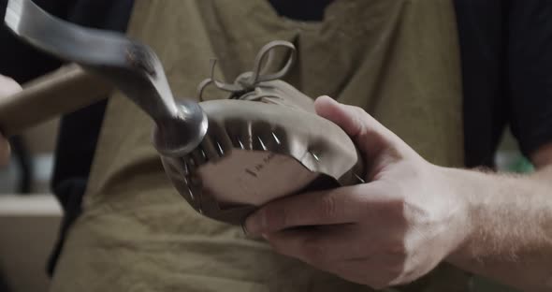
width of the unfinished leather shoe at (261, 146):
110 mm
